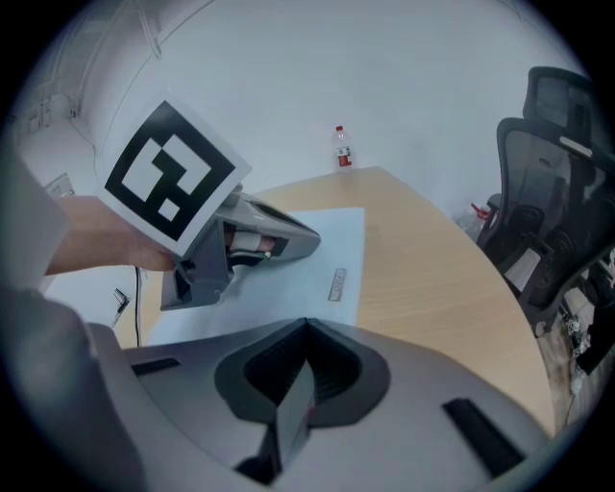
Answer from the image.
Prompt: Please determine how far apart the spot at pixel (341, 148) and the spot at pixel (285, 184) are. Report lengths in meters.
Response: 0.373 meters

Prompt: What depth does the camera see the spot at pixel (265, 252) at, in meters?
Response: 0.129 meters

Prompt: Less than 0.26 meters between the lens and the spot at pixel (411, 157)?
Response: nope

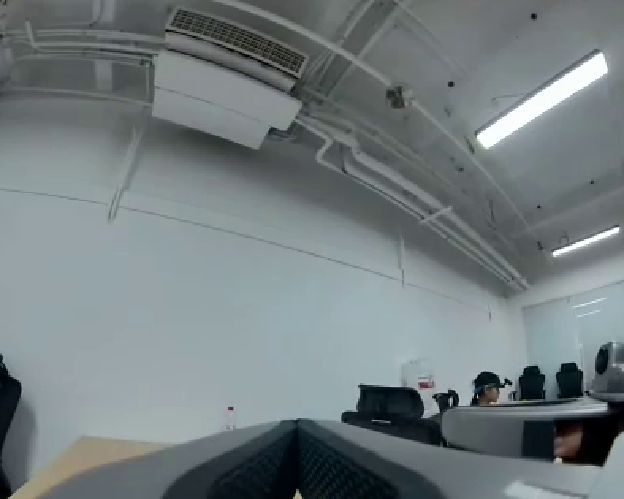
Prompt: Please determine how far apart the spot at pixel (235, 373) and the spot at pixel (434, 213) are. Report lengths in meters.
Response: 2.447 meters

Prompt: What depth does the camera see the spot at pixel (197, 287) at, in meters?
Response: 1.368 meters

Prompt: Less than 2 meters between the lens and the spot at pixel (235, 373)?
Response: yep

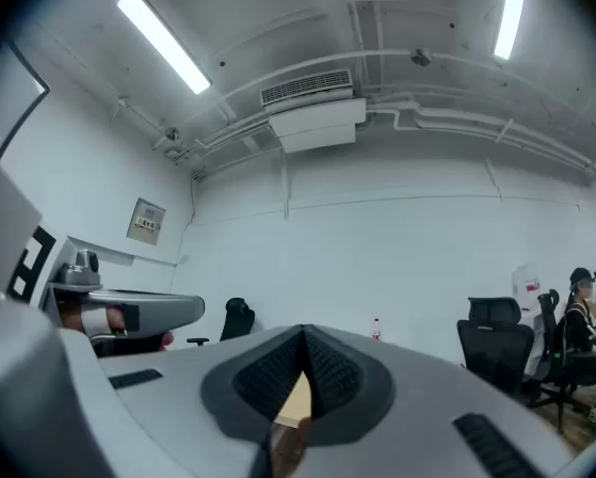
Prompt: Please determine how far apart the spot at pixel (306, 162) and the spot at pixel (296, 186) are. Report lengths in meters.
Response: 0.386 meters

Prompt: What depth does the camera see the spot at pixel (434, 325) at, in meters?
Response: 1.029 meters

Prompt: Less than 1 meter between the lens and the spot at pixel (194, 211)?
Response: nope

